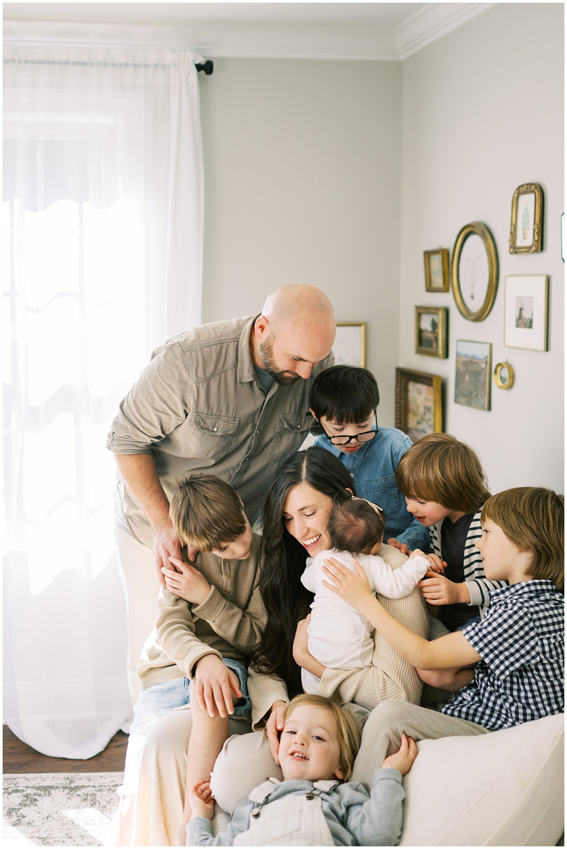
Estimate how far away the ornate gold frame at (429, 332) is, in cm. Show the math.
Edges: (431, 306), (431, 356)
Physical span ≈ 19.8 cm
Span in the image = 356 − 306 = 50 px
Focal length ≈ 670 px
Depth = focal length × physical span ÷ span in the image = 670 × 19.8 ÷ 50 = 265.3 cm
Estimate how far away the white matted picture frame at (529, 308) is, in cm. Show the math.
Edges: (526, 275), (525, 348)
Physical span ≈ 22.5 cm
Span in the image = √((526 − 525)² + (348 − 275)²) = 73 px
Depth = focal length × physical span ÷ span in the image = 670 × 22.5 ÷ 73 = 206.5 cm
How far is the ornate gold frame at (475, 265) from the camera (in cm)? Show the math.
Edges: (475, 221), (475, 321)
Physical span ≈ 34.8 cm
Span in the image = 321 − 221 = 100 px
Depth = focal length × physical span ÷ span in the image = 670 × 34.8 ÷ 100 = 233.2 cm
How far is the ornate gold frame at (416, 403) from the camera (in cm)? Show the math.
Edges: (414, 370), (414, 440)
Physical span ≈ 30.8 cm
Span in the image = 440 − 370 = 70 px
Depth = focal length × physical span ÷ span in the image = 670 × 30.8 ÷ 70 = 294.8 cm
